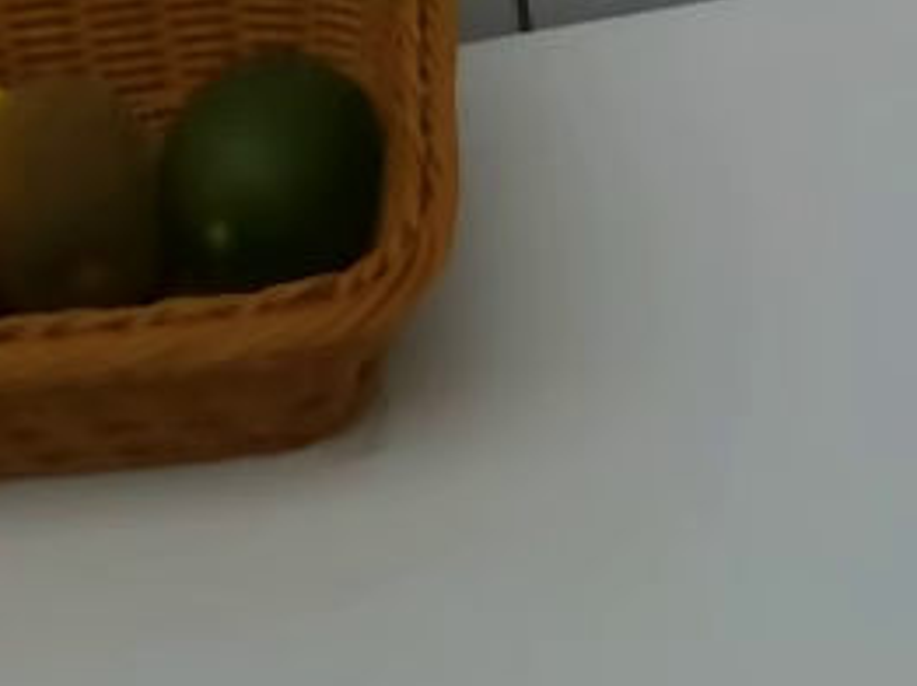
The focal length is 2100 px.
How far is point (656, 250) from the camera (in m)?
0.58
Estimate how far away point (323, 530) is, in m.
0.53
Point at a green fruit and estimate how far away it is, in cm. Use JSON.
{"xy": [278, 145], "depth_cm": 52.7}
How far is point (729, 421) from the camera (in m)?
0.54
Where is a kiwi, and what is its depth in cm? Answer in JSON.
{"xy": [61, 166], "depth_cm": 52.4}
